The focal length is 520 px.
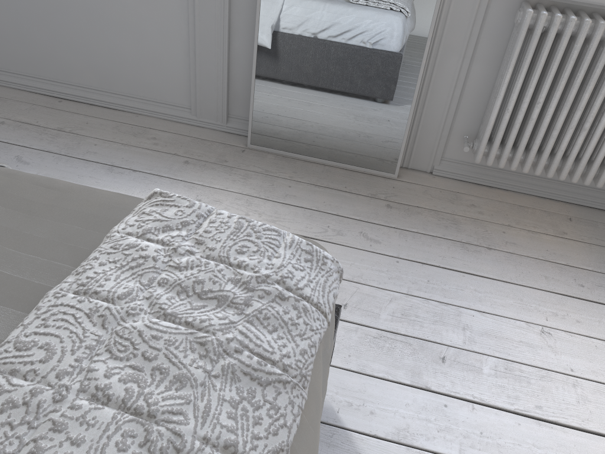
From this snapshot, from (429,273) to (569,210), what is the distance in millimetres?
834

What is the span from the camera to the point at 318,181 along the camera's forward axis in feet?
7.05

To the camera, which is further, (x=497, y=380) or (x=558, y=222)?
(x=558, y=222)

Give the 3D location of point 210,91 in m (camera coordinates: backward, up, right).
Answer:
(-2.33, 0.59, -0.41)

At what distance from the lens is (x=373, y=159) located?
7.27 ft

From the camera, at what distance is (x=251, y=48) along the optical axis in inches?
86.2

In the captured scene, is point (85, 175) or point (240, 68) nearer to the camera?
point (85, 175)

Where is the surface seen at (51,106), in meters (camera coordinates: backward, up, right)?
(-2.44, 0.55, -1.17)

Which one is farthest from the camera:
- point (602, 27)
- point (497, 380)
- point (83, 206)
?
point (602, 27)

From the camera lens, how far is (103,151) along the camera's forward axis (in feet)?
7.11

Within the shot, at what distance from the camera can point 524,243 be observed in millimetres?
1955

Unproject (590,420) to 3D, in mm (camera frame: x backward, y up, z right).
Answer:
(-1360, -507, 748)

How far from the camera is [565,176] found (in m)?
2.06

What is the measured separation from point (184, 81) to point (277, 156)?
0.55 m

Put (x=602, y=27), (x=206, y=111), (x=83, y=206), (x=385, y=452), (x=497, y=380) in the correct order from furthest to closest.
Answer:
(x=206, y=111) → (x=602, y=27) → (x=497, y=380) → (x=385, y=452) → (x=83, y=206)

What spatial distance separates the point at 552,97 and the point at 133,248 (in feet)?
5.51

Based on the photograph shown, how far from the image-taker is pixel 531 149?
2035 millimetres

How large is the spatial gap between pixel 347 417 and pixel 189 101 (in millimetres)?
1643

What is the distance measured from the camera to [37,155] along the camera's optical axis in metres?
2.09

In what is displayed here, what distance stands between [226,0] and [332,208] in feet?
3.05

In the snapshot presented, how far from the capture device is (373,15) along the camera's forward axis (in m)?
1.92

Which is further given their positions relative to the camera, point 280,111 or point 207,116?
point 207,116

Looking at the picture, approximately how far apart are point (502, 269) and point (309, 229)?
27.1 inches
